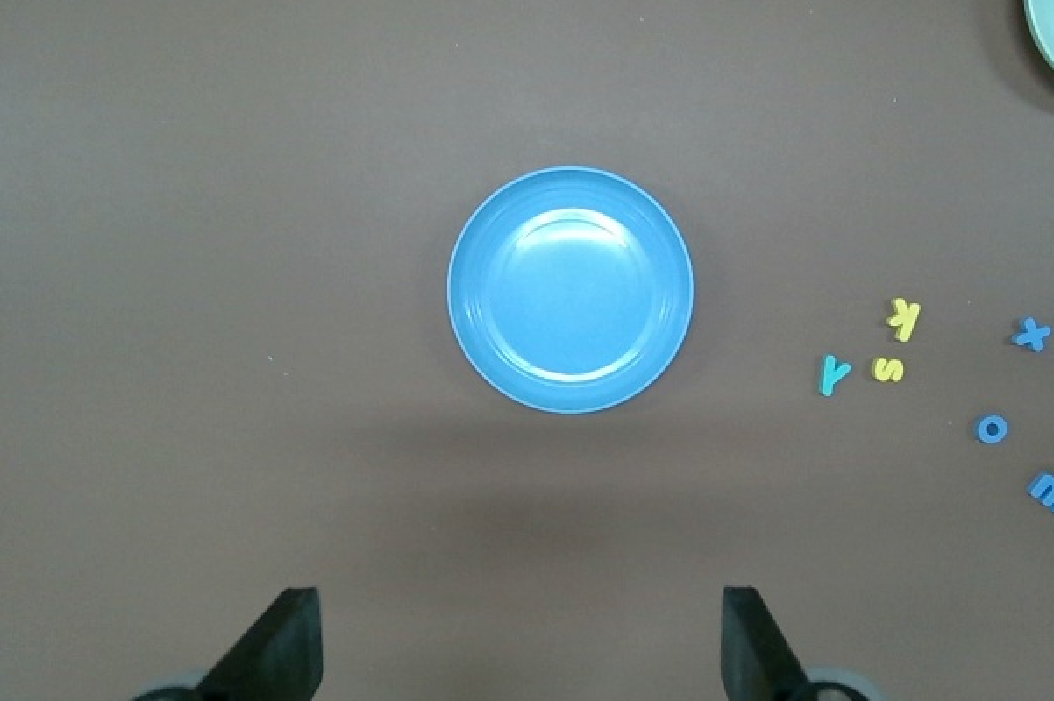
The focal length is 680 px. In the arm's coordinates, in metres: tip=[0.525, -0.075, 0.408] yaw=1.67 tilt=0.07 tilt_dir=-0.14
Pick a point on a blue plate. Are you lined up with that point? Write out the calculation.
Blue plate: pixel (570, 290)
Going straight down, the gripper lands at: (562, 346)
Error right in the image ≈ 0.008 m
Error up in the image ≈ 0.047 m
Image right, in the arm's axes = (cos(yaw), sin(yaw)) = (cos(1.67), sin(1.67)) = (-0.099, 0.995)
Image up, in the arm's axes = (-sin(yaw), cos(yaw)) = (-0.995, -0.099)
Move = error right * image right + error up * image up = 0.008 * (-0.099, 0.995) + 0.047 * (-0.995, -0.099) = (-0.048, 0.003) m
Goal = tip + move = (0.525, -0.075) + (-0.048, 0.003) = (0.477, -0.072) m
Distance to move = sqrt((-0.048)^2 + 0.003^2) = 0.048 m
Lined up (within 0.02 m)? 0.048 >= 0.02, so no
